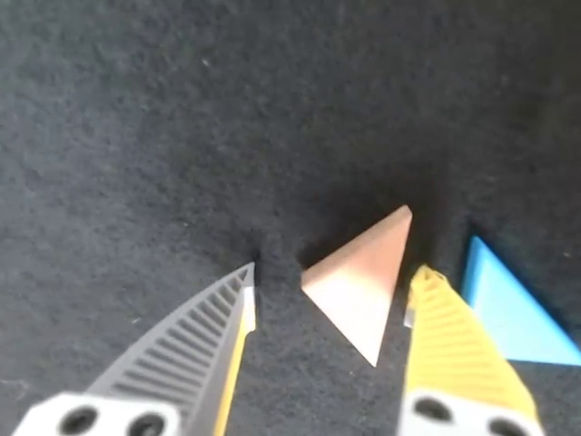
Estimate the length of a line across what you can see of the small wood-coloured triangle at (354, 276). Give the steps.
Real size: about 2.3 cm
Edges: (312, 266), (394, 287)
Size in the image = sqrt((394 - 312)^2 + (287 - 266)^2) = 85 px
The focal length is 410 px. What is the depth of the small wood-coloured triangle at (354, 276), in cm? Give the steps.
Distance = focal length * real size / size in the image = 410 * 2.3 / 85 = 11.1 cm
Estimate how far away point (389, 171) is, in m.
0.102
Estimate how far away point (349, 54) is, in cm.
9.1
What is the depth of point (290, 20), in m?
0.090
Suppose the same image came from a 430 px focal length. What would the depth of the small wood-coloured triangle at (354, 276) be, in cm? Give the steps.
Distance = focal length * real size / size in the image = 430 * 2.3 / 85 = 11.6 cm
